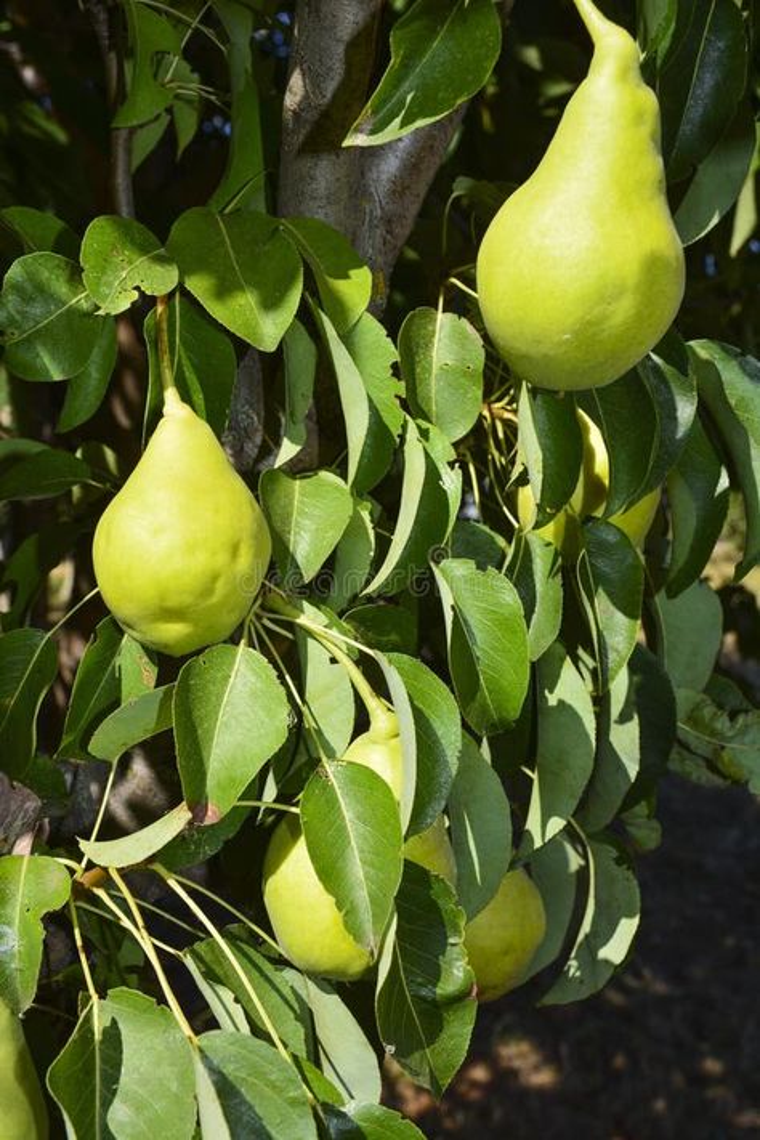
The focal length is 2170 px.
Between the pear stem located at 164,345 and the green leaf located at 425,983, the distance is 25.4 cm.
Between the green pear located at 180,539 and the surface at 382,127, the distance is 15.7 cm.
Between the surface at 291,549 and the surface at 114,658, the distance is 9.2 cm.
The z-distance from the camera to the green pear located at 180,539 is 75.6 cm.
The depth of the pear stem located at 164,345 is 79.1 cm.
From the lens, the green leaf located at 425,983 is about 80.4 cm away.
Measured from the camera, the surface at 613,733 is 92.8 cm away.
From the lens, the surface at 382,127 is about 73.8 cm away.
